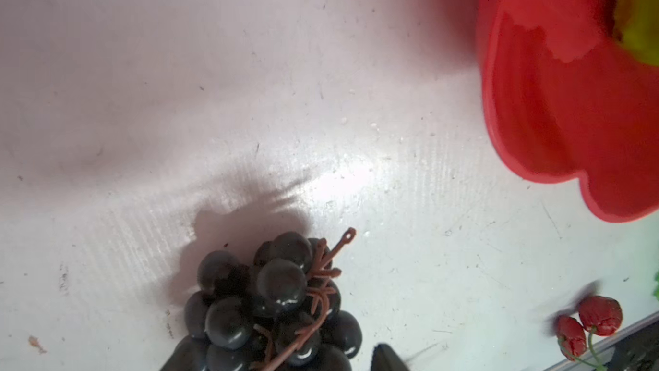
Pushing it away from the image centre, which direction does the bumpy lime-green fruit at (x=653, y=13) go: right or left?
right
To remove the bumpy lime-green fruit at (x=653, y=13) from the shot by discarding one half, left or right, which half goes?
right
